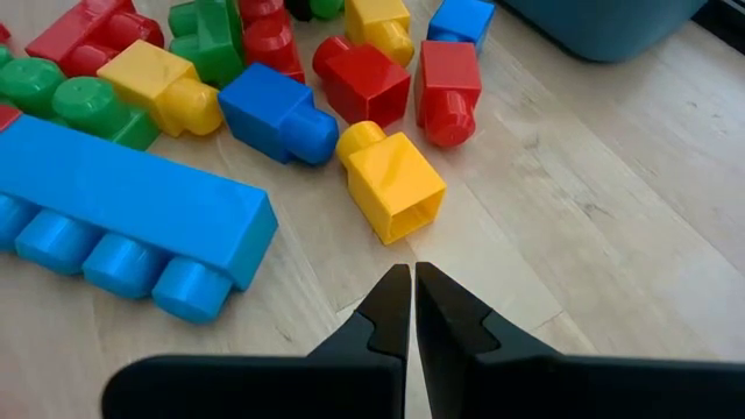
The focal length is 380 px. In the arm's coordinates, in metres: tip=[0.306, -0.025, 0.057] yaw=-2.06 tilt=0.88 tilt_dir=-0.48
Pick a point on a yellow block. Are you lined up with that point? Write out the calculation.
Yellow block: pixel (154, 77)
Going straight down, the gripper lands at: (400, 329)
Error right in the image ≈ -0.124 m
Error up in the image ≈ 0.119 m
Image right, in the arm's axes = (cos(yaw), sin(yaw)) = (cos(-2.06), sin(-2.06)) = (-0.470, -0.883)
Image up, in the arm's axes = (-sin(yaw), cos(yaw)) = (0.883, -0.470)
Move = error right × image right + error up × image up = -0.124 × (-0.470, -0.883) + 0.119 × (0.883, -0.470) = (0.163, 0.054) m
Goal = tip + move = (0.306, -0.025) + (0.163, 0.054) = (0.469, 0.029) m
Length of the move = √(0.163² + 0.054²) = 0.172 m
Lined up (within 0.02 m)? 0.172 ≥ 0.02, so no
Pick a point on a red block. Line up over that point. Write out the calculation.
Red block: pixel (448, 79)
Going straight down, the gripper lands at: (400, 329)
Error right in the image ≈ 0.029 m
Error up in the image ≈ 0.124 m
Image right, in the arm's axes = (cos(yaw), sin(yaw)) = (cos(-2.06), sin(-2.06)) = (-0.470, -0.883)
Image up, in the arm's axes = (-sin(yaw), cos(yaw)) = (0.883, -0.470)
Move = error right × image right + error up × image up = 0.029 × (-0.470, -0.883) + 0.124 × (0.883, -0.470) = (0.096, -0.084) m
Goal = tip + move = (0.306, -0.025) + (0.096, -0.084) = (0.402, -0.109) m
Length of the move = √(0.096² + (-0.084)²) = 0.128 m
Lined up before moving (within 0.02 m)? 0.128 ≥ 0.02, so no
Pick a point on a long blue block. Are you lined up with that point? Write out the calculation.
Long blue block: pixel (118, 215)
Going straight down, the gripper lands at: (400, 329)
Error right in the image ≈ -0.116 m
Error up in the image ≈ 0.037 m
Image right, in the arm's axes = (cos(yaw), sin(yaw)) = (cos(-2.06), sin(-2.06)) = (-0.470, -0.883)
Image up, in the arm's axes = (-sin(yaw), cos(yaw)) = (0.883, -0.470)
Move = error right × image right + error up × image up = -0.116 × (-0.470, -0.883) + 0.037 × (0.883, -0.470) = (0.087, 0.085) m
Goal = tip + move = (0.306, -0.025) + (0.087, 0.085) = (0.393, 0.060) m
Length of the move = √(0.087² + 0.085²) = 0.122 m
Lined up (within 0.02 m)? 0.122 ≥ 0.02, so no
